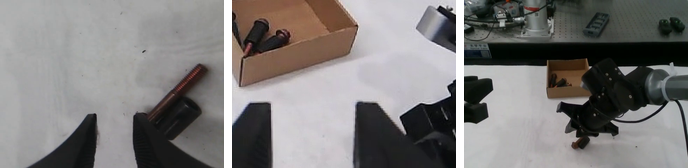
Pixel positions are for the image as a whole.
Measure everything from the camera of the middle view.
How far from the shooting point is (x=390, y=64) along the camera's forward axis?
541 millimetres

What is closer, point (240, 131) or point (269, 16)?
point (240, 131)

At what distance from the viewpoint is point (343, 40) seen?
504 millimetres

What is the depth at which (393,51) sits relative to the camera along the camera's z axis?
1.828 feet

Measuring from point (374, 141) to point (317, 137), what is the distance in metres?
0.358

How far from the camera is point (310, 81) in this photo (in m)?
0.494

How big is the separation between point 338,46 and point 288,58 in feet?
0.222

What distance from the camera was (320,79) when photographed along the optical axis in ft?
1.639

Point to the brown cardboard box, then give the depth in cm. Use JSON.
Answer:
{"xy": [296, 56], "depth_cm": 47.6}

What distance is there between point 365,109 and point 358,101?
0.377 metres

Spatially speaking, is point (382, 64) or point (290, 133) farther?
point (382, 64)

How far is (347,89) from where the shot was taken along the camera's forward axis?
19.65 inches

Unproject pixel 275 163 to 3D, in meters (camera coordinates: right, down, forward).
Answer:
(-0.066, 0.075, 0.421)

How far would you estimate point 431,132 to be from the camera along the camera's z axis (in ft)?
1.083

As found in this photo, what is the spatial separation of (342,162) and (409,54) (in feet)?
0.612

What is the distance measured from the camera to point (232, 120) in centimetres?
43.8

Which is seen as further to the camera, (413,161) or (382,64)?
(382,64)

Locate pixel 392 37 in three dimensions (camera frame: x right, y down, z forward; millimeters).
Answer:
(65, -62, 574)
